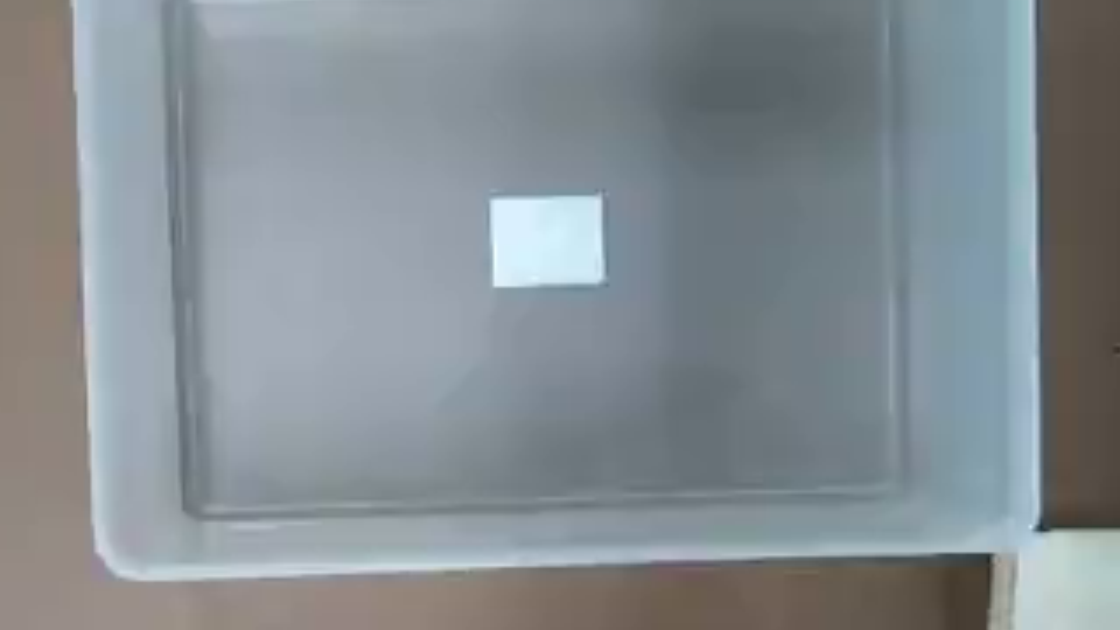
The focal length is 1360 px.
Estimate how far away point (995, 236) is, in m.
0.476
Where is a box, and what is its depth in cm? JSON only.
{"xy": [547, 208], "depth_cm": 55.9}
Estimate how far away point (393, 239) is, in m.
0.559
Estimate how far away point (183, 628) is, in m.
0.565
